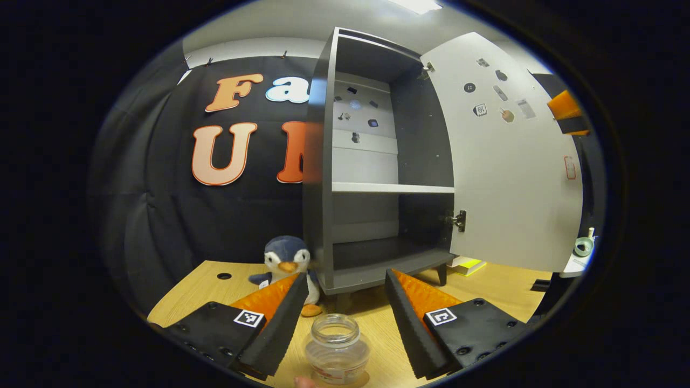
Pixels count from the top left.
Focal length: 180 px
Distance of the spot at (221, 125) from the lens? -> 55.0 centimetres
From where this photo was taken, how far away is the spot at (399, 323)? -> 7.9 centimetres
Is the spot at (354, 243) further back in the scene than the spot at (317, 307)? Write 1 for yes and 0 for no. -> 1
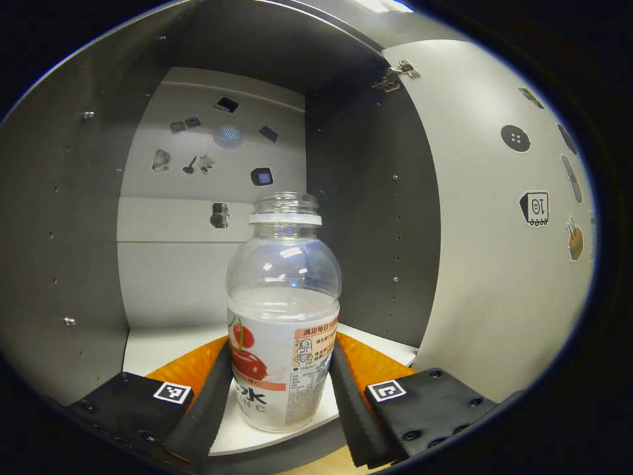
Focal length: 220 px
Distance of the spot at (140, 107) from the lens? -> 18.8 centimetres
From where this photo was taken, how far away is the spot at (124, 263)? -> 22.3 centimetres
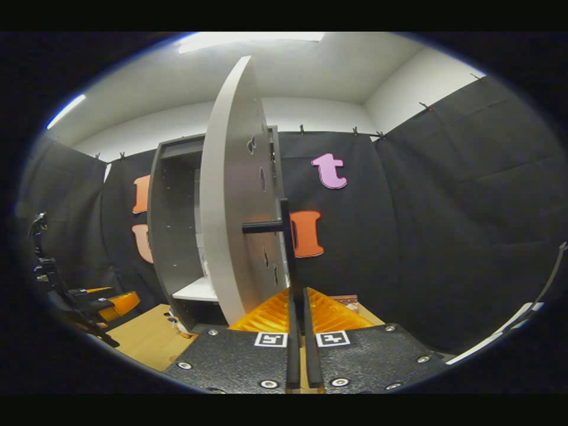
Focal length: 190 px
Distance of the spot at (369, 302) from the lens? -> 95.7 centimetres
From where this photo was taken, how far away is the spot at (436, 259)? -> 74.1 centimetres
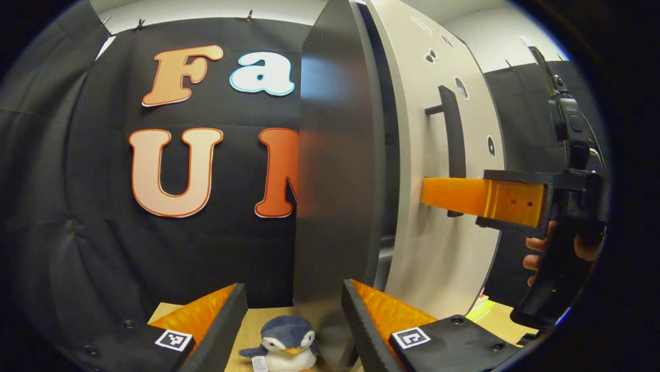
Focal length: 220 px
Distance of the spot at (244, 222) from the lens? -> 56.0 centimetres
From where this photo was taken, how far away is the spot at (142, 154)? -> 44.2 centimetres
